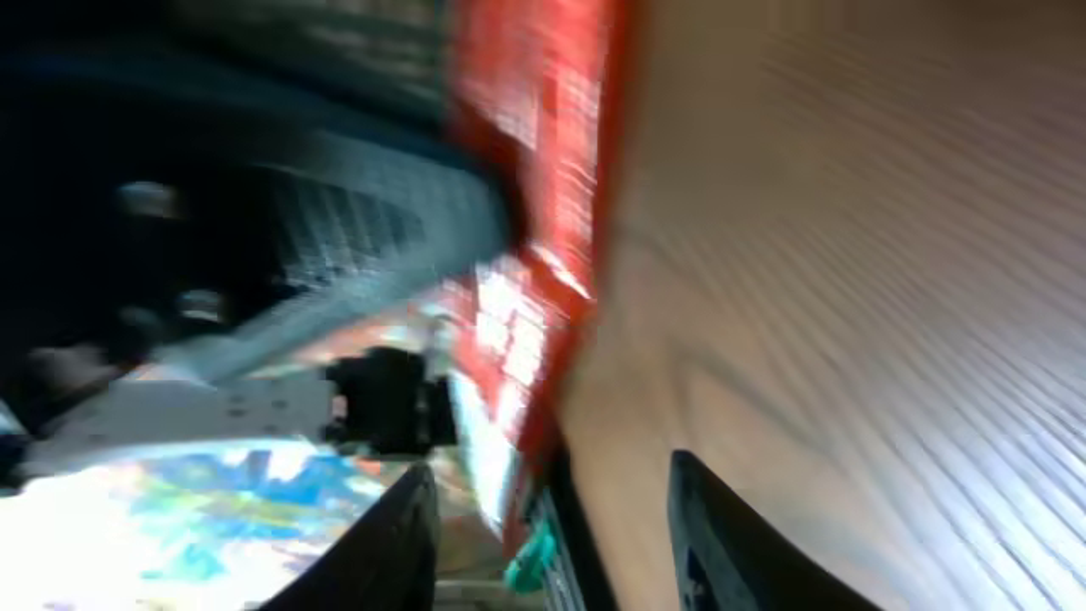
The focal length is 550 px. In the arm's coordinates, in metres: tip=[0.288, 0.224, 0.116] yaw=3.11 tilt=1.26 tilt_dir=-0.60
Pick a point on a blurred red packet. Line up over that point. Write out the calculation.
Blurred red packet: at (543, 187)
Going straight down, the gripper lands at: (1012, 461)
Offset right in the image ≈ 0.022 m (measured parallel to the ground, though from here the point appears left of the landing spot)
Offset up in the image ≈ 0.049 m
Image right, in the arm's axes = (cos(yaw), sin(yaw)) = (cos(3.11), sin(3.11)) = (-1.000, 0.032)
Image up, in the arm's axes = (-sin(yaw), cos(yaw)) = (-0.032, -1.000)
Move = offset right × image right + offset up × image up = 0.022 × (-1.000, 0.032) + 0.049 × (-0.032, -1.000) = (-0.024, -0.048) m
New position = tip + move = (0.288, 0.224) + (-0.024, -0.048) = (0.264, 0.176) m
Distance to move = √((-0.024)² + (-0.048)²) = 0.054 m
Lined up already (within 0.02 m)? 0.054 ≥ 0.02, so no
